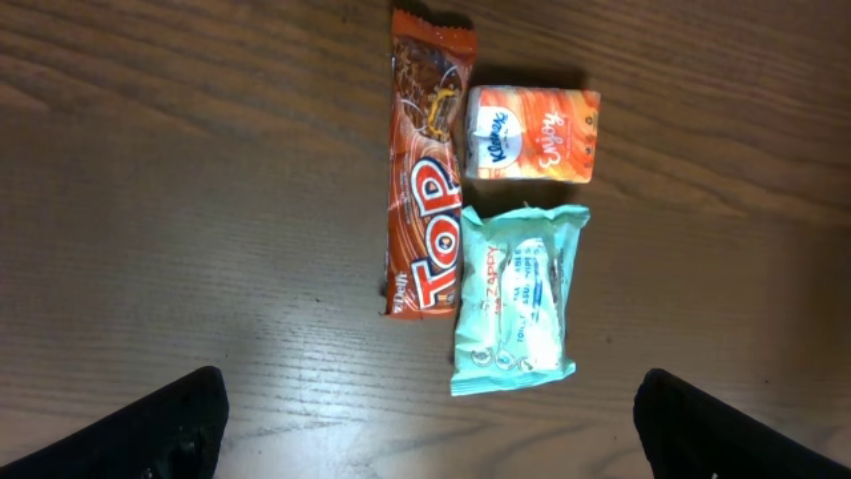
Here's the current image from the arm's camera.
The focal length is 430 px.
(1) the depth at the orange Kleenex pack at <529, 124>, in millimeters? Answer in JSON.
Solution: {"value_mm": 242}
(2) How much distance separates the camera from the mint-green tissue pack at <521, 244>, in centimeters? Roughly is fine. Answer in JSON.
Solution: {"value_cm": 25}
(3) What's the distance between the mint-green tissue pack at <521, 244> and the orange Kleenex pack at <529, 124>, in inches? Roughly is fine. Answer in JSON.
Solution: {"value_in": 3}
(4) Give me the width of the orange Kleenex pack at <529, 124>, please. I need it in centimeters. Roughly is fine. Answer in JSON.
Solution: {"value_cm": 5}
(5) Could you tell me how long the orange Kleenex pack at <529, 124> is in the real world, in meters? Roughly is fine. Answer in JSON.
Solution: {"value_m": 0.07}
